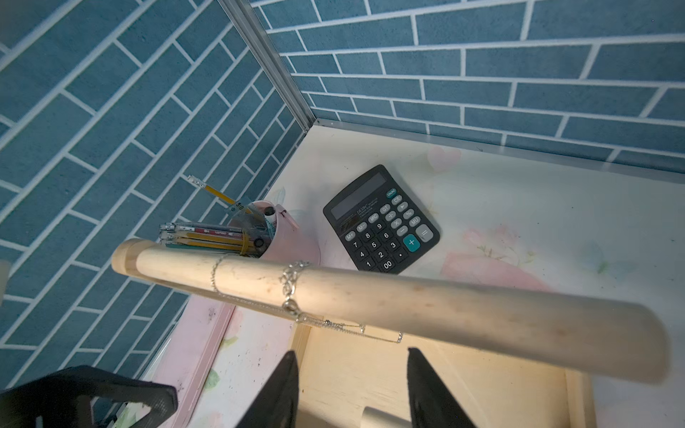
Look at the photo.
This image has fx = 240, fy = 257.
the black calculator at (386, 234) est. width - 12 centimeters
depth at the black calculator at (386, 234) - 35 centimeters
